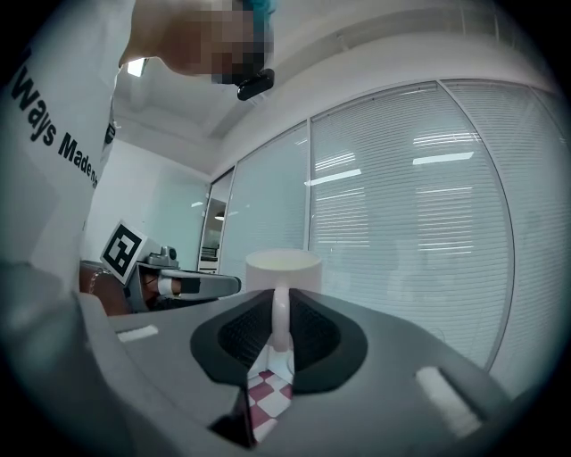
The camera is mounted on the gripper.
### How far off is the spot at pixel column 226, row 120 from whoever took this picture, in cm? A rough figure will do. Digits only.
235

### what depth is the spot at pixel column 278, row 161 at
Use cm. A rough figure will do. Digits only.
125

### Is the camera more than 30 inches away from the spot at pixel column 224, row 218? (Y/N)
Y

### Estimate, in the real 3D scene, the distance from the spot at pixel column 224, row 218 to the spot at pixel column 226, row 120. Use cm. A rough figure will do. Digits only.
233

